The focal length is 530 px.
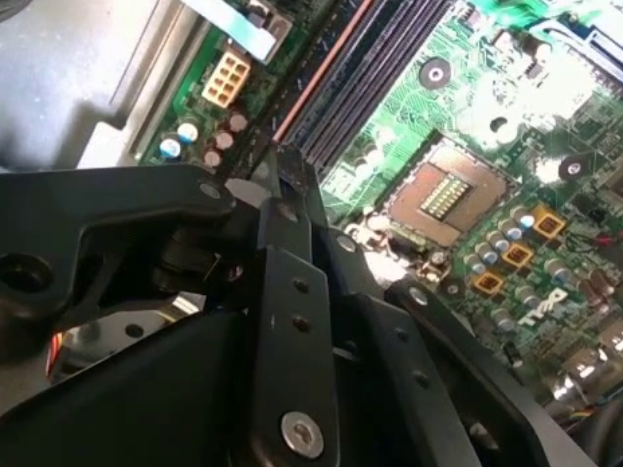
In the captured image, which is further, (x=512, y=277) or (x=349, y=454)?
(x=512, y=277)

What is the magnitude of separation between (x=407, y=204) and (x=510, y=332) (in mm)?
97

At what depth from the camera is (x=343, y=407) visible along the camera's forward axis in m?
0.08

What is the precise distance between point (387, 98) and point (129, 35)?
4.07 inches

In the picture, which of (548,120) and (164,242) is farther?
(548,120)

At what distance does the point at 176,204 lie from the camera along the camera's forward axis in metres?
0.10

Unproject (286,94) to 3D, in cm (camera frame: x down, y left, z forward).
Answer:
(-5.0, 0.9, 18.7)

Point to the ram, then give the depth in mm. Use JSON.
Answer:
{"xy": [340, 40], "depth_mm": 159}

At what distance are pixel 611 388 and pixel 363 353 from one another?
218mm

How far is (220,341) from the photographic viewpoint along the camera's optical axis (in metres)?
0.08

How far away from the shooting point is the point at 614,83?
0.21 metres

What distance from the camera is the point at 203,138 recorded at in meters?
0.20

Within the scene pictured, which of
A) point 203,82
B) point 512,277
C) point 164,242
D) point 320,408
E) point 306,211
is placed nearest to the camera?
point 320,408

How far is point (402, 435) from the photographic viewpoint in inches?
2.99

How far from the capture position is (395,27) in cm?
18.5

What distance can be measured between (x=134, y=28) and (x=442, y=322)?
0.525ft

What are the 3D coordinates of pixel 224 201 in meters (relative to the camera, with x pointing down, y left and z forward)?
(-0.007, 0.019, 0.114)

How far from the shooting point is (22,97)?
20.8 centimetres
